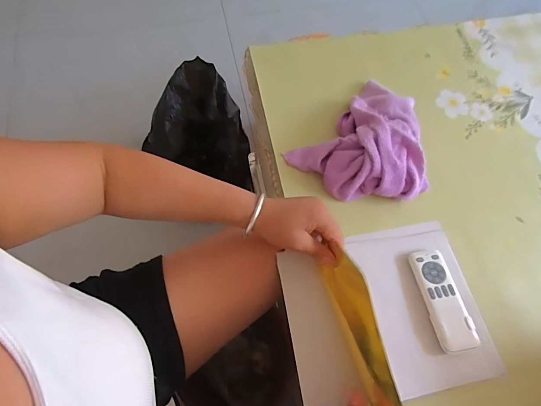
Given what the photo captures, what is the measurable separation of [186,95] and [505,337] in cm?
86.2

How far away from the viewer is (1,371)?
199 mm

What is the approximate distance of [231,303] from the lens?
0.483m

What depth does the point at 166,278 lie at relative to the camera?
483mm

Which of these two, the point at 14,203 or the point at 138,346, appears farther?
the point at 138,346

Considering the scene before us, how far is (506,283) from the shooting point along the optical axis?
1.640 ft

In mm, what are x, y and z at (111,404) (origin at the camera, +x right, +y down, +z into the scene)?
(-129, 163, 262)

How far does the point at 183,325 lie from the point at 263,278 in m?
0.133

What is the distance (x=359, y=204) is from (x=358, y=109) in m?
0.151

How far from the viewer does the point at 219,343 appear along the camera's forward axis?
508mm

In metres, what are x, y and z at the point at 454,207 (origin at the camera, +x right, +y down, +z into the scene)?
(0.272, 0.007, 0.541)

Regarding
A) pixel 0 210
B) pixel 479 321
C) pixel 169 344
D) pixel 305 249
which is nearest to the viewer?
pixel 0 210

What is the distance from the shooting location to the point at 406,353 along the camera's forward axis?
0.442m

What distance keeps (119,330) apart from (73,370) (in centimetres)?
6.3

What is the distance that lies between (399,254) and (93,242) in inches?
29.99

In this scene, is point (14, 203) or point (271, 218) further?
point (271, 218)

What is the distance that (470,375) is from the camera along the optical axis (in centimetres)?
43.9

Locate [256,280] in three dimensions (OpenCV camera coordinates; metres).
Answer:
(-0.021, 0.110, 0.481)

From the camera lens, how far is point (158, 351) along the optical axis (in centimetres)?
50.4

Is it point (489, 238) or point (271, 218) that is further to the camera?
point (489, 238)

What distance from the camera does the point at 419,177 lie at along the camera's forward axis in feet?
1.669

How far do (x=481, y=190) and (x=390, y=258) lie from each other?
0.195 metres

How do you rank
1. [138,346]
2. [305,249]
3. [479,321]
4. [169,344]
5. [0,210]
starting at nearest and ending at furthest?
[0,210] < [138,346] < [305,249] < [479,321] < [169,344]
